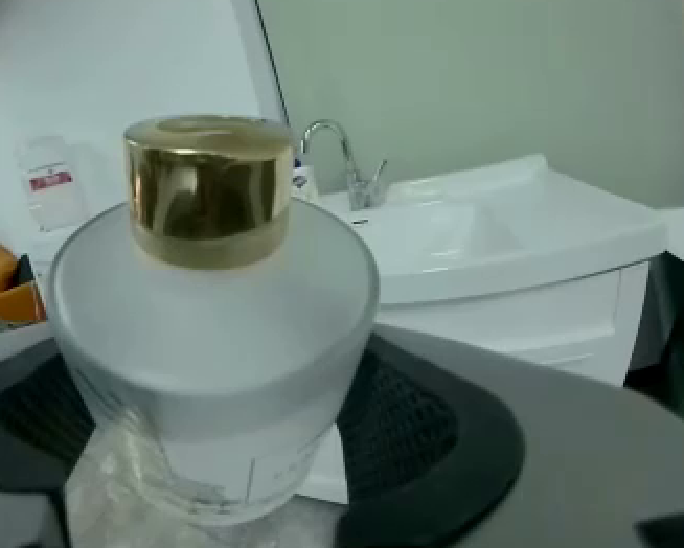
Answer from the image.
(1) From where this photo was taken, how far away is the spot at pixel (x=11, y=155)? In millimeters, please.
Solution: 1277
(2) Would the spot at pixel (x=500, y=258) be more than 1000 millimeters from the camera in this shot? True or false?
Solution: False
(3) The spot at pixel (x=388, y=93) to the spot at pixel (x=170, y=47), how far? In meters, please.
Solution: 0.817
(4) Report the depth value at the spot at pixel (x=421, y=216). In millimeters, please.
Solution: 838
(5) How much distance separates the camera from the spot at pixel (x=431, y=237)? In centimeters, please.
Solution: 84.3
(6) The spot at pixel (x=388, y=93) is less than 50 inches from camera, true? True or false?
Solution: True
